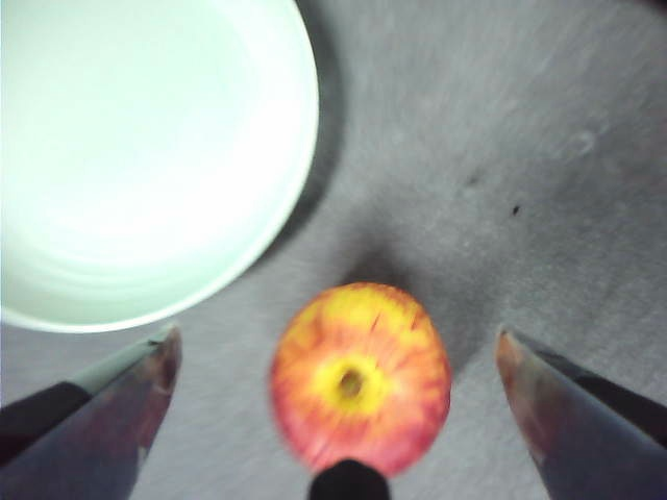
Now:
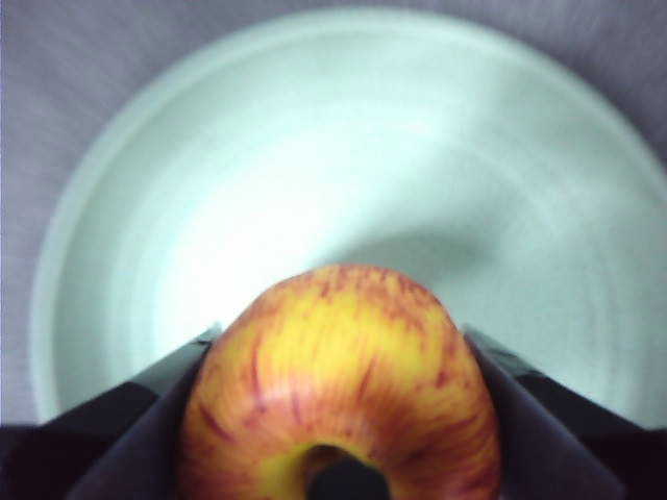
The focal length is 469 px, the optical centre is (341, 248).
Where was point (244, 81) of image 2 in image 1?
out of view
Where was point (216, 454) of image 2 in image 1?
moved
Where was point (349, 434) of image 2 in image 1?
moved
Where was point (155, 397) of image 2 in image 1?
on the gripper
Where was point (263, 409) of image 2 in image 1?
moved
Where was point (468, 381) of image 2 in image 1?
on the gripper
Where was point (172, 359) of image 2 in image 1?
on the gripper
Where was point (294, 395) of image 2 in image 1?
moved
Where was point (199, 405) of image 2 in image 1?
on the gripper
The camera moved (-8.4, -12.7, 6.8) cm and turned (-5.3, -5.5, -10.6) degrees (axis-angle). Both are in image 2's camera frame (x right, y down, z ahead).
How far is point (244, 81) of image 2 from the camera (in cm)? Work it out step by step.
Same point in image 1: out of view, so can't triangulate
Depth by eye ≈ 15.2 cm
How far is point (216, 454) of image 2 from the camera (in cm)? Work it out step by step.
Same point in image 1: it moved, so can't triangulate
Depth by eye ≈ 8.3 cm
